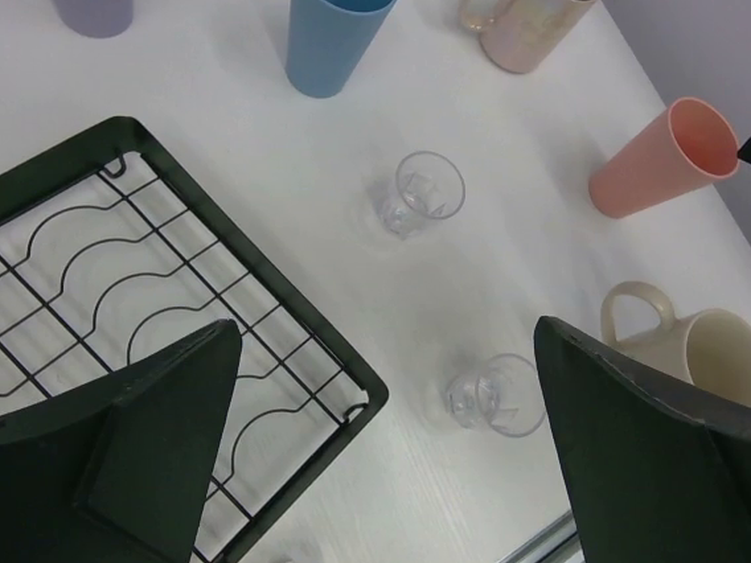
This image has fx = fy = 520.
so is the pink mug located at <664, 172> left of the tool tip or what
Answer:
No
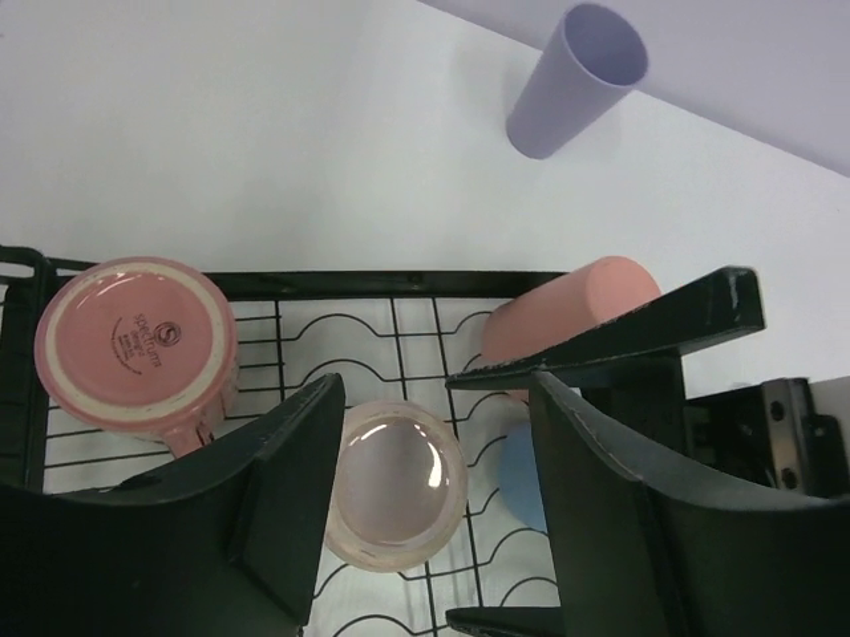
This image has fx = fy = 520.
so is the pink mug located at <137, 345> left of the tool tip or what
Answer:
Yes
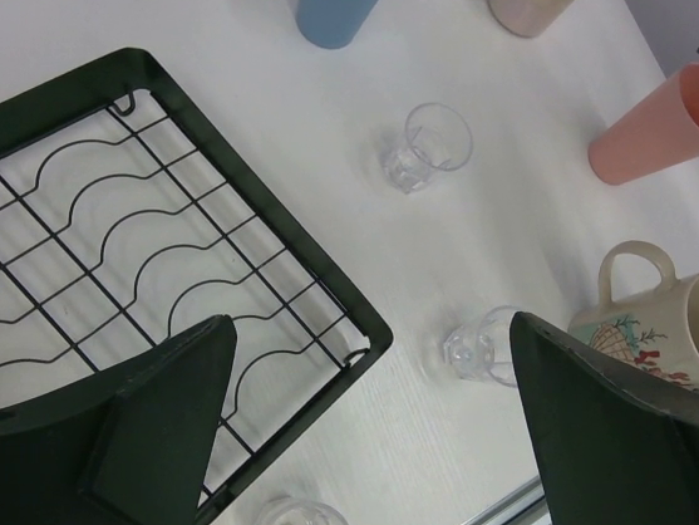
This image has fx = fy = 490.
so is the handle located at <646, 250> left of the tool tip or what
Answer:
No
